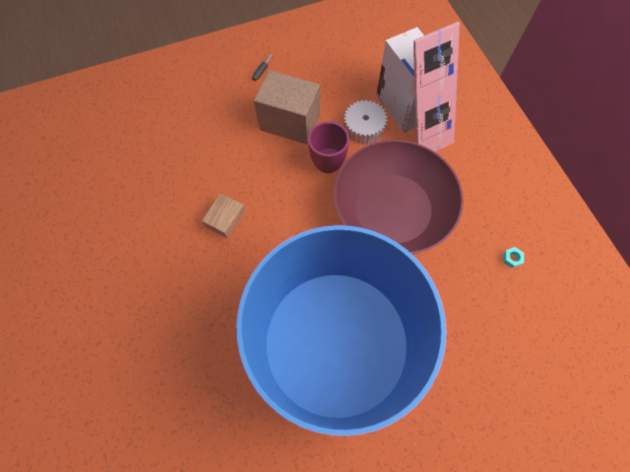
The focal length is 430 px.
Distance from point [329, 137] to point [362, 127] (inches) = 2
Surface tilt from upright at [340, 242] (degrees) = 2
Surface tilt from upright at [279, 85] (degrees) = 90
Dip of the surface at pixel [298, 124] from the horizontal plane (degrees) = 90
